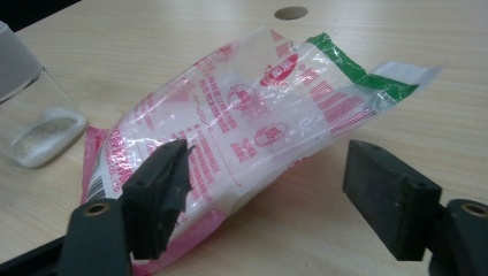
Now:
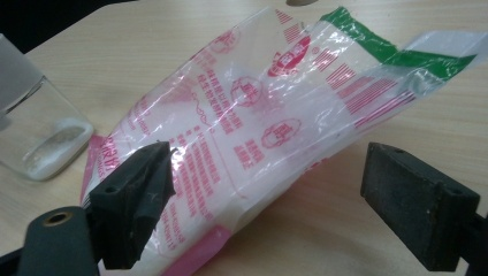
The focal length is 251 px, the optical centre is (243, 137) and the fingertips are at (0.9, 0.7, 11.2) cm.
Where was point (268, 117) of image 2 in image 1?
[260, 120]
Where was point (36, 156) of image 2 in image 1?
[25, 145]
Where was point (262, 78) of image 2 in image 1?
[255, 87]
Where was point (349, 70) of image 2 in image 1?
[328, 86]
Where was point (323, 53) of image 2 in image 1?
[308, 70]
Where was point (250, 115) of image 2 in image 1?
[244, 118]
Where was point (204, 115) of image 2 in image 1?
[203, 115]
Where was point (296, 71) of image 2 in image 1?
[285, 83]
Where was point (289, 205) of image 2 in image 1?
[271, 197]
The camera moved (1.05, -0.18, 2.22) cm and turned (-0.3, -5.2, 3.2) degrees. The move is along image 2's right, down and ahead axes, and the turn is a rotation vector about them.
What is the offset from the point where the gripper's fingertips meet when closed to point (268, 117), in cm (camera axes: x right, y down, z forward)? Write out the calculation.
Match in image 1: (260, 120)
Lens distortion: small
Corrected for the turn = (260, 120) rotated by (0.3, 5.2, -3.2) degrees = (282, 117)
Parallax in x = 282 − 268 = 14 px
Pixels from centre = 282 − 243 = 39 px
Depth = (focal length × move right − pixels from centre × move ahead) ÷ parallax = (251 × 1.05 − 39 × 2.22) ÷ 14 = (263.55 − 86.58) ÷ 14 = 176.97 ÷ 14 = 12.6 cm
Right of the camera = (x − centre x) × depth ÷ focal length = (268 − 243) × 12.6 ÷ 251 = 1.3 cm
Down from the camera = (y − centre y) × depth ÷ focal length = (117 − 137) × 12.6 ÷ 251 = -1.0 cm
From the fingertips = (right, down, depth) − fingertips = (1.3, -1.0, 12.6) − (0.9, 0.7, 11.2) = (0.4, -1.7, 1.4) cm
Between the fingers? no
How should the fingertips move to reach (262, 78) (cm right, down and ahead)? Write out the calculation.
Match in image 1: (255, 87)
Lens distortion: small
Corrected for the turn = (255, 87) rotated by (0.3, 5.2, -3.2) degrees = (275, 84)
Parallax in x = 275 − 262 = 13 px
Pixels from centre = 275 − 243 = 32 px
Depth = (focal length × move right − pixels from centre × move ahead) ÷ parallax = (251 × 1.05 − 32 × 2.22) ÷ 13 = (263.55 − 71.04) ÷ 13 = 192.51 ÷ 13 = 14.8 cm
Right of the camera = (x − centre x) × depth ÷ focal length = (262 − 243) × 14.8 ÷ 251 = 1.1 cm
Down from the camera = (y − centre y) × depth ÷ focal length = (78 − 137) × 14.8 ÷ 251 = -3.5 cm
From the fingertips = (right, down, depth) − fingertips = (1.1, -3.5, 14.8) − (0.9, 0.7, 11.2) = (0.2, -4.2, 3.6) cm
Between the fingers? no
